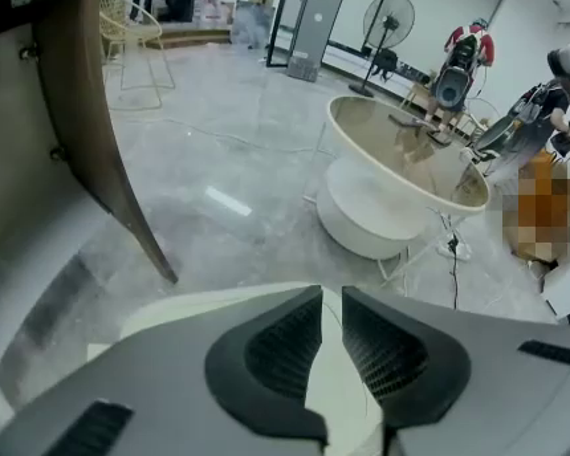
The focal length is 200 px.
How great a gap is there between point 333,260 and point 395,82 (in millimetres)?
3459

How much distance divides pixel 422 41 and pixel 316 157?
128.40 inches

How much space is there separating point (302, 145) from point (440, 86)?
194.2cm

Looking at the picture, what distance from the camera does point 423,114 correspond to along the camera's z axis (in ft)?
8.112

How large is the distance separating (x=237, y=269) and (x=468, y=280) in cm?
104.5

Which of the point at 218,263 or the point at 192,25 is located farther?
the point at 192,25

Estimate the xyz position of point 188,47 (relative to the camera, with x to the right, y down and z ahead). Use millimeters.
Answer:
(-1647, -2606, 2251)

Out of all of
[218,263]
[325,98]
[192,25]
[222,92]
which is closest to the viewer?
[218,263]

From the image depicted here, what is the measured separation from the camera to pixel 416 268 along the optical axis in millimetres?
757

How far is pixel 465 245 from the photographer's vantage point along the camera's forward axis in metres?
0.789

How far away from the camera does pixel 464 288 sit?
713 mm

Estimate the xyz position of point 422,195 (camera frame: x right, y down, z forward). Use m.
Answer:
(0.277, -0.058, 0.341)

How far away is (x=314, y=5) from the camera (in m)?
1.303

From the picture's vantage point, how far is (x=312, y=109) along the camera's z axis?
154.5cm

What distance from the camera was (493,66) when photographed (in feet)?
4.428

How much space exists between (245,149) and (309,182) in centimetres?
39.7

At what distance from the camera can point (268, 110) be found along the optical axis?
53.58 inches

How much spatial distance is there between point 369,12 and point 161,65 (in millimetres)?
2658

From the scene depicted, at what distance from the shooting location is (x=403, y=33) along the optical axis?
4.804 feet

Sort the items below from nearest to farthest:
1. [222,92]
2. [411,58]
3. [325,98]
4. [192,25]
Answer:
[222,92]
[325,98]
[411,58]
[192,25]

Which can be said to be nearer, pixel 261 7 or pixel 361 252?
pixel 361 252

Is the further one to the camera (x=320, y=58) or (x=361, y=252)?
(x=320, y=58)

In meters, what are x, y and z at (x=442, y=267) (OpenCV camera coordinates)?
(0.720, 0.220, 0.771)
